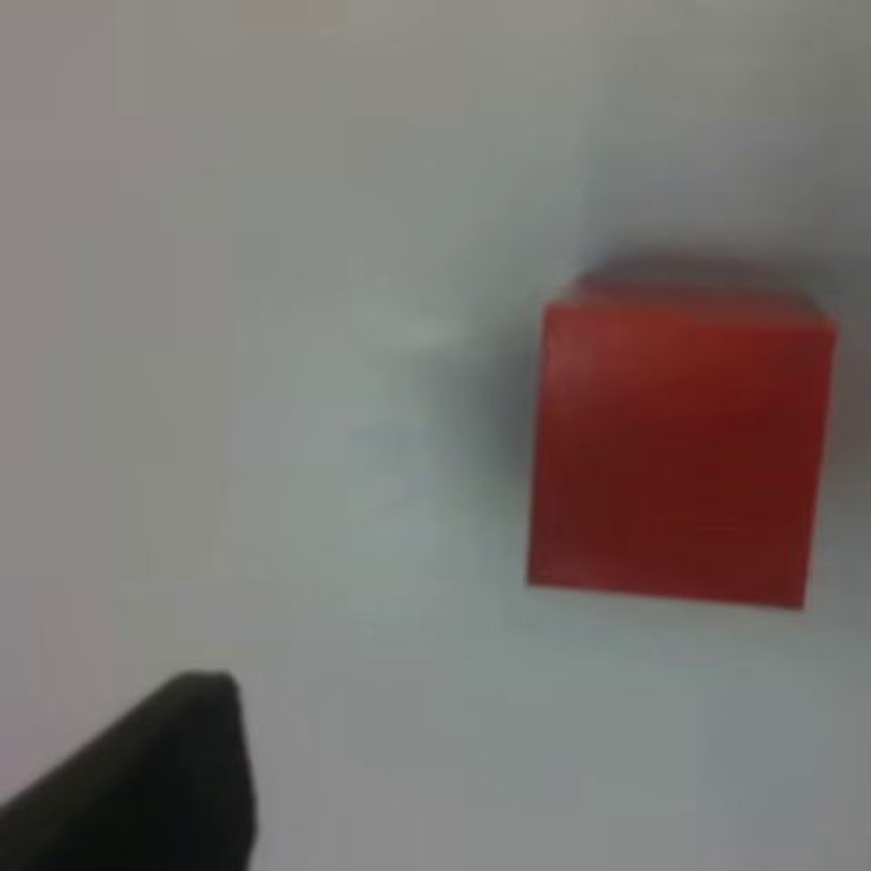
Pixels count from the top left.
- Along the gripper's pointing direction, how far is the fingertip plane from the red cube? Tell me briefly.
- That'd be 4.2 centimeters.
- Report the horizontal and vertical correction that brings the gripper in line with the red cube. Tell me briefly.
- 0.9 centimeters to the right and 1.4 centimeters up, roughly.
